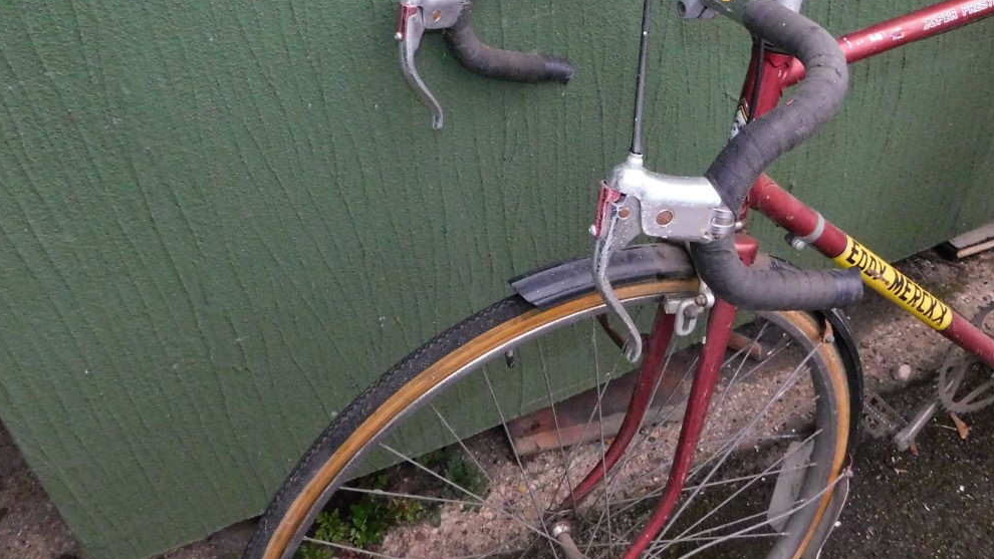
distance from camera to the black fender at (x=674, y=268): 85.6 centimeters.
the down tube at (x=891, y=282) distance to camera: 99.4 centimeters.
measured depth of the front fork at (x=684, y=437): 99.2 centimeters.
the spot at pixel (x=46, y=232) distance to camera: 92.7 centimeters.
range the front fork at (x=684, y=437) to the down tube at (x=891, y=282): 25.2 centimeters.
